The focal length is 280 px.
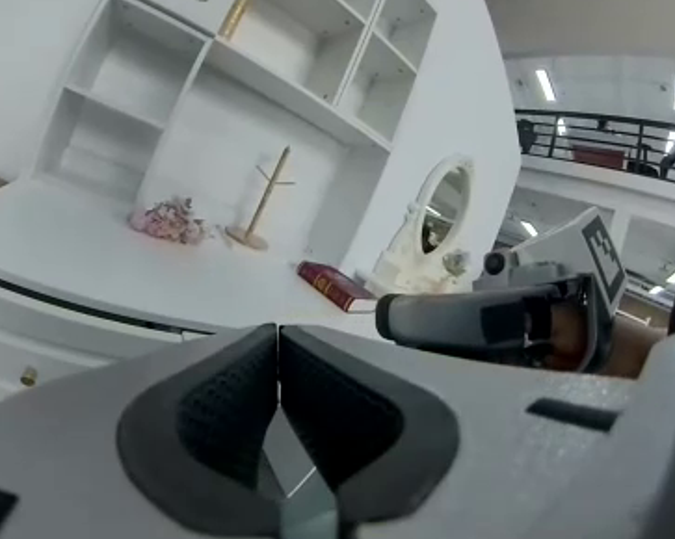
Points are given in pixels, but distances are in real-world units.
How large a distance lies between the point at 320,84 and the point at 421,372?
0.961 m

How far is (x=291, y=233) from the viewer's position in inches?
45.42

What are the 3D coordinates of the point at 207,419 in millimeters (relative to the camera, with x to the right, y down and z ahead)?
(-32, 42, 70)

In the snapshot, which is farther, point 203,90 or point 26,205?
point 203,90

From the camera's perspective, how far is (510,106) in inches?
75.21

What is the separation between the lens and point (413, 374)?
0.078 metres

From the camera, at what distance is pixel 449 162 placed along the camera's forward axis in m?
1.573

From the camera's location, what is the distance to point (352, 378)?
0.080 metres

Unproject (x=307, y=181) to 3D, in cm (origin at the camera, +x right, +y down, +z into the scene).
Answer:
(-11.4, -35.6, 109.9)

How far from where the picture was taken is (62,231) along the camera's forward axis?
0.342 metres

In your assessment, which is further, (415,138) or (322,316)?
(415,138)

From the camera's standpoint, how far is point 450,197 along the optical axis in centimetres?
181.0

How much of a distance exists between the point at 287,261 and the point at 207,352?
0.891 m

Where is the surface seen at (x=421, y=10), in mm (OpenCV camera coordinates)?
(404, -997, 832)

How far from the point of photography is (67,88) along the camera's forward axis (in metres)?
0.342

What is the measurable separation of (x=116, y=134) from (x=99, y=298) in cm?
64.2

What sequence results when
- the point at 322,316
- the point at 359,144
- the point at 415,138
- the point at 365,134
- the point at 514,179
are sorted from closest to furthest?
the point at 322,316 < the point at 365,134 < the point at 359,144 < the point at 415,138 < the point at 514,179

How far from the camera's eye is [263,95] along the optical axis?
82.8cm

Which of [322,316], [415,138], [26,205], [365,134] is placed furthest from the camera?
[415,138]

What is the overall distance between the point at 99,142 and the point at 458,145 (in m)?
1.846

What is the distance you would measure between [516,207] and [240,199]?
6.589 metres

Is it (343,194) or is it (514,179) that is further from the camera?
(514,179)

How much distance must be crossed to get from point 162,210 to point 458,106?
168.9cm
